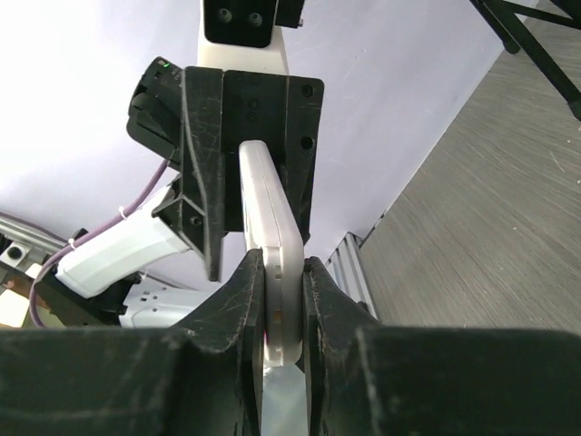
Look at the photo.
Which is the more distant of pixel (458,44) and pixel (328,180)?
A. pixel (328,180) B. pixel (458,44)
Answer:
A. pixel (328,180)
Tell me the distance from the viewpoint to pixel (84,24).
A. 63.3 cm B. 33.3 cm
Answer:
A. 63.3 cm
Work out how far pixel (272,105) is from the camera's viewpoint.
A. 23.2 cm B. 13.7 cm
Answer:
A. 23.2 cm
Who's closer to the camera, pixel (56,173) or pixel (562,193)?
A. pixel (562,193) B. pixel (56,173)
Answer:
A. pixel (562,193)
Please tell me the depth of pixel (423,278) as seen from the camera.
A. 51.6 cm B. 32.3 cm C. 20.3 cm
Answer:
A. 51.6 cm
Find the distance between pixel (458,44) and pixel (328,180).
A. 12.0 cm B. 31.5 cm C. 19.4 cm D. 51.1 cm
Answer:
B. 31.5 cm
